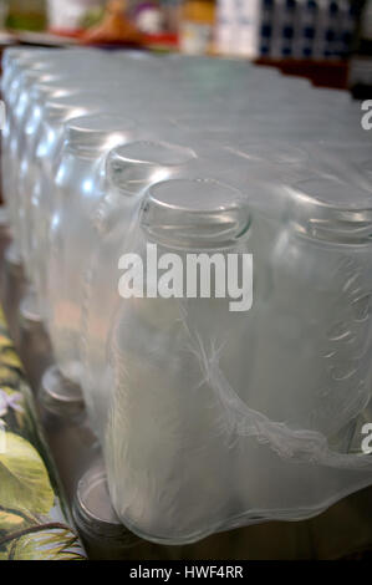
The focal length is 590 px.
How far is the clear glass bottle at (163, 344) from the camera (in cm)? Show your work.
Edge pixels: (192, 181), (165, 543)
True size ≈ 25.5 cm
Size in pixels = sqrt((192 - 165)^2 + (543 - 181)^2) = 363 px
Distance from the camera = focal length * true size / size in pixels = 590 * 25.5 / 363 = 41.4 cm
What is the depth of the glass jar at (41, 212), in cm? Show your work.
Edge pixels: (102, 97), (37, 299)
True size ≈ 25.8 cm
Size in pixels = sqrt((102 - 37)^2 + (299 - 97)^2) = 212 px
Distance from the camera = focal length * true size / size in pixels = 590 * 25.8 / 212 = 71.8 cm
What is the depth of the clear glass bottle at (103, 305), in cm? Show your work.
Edge pixels: (188, 147), (92, 429)
True size ≈ 25.9 cm
Size in pixels = sqrt((188 - 92)^2 + (429 - 147)^2) = 298 px
Distance from the camera = focal length * true size / size in pixels = 590 * 25.9 / 298 = 51.3 cm
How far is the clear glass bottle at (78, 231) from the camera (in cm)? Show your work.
Edge pixels: (118, 117), (62, 374)
True size ≈ 27.1 cm
Size in pixels = sqrt((118 - 62)^2 + (374 - 117)^2) = 263 px
Distance from the camera = focal length * true size / size in pixels = 590 * 27.1 / 263 = 60.8 cm
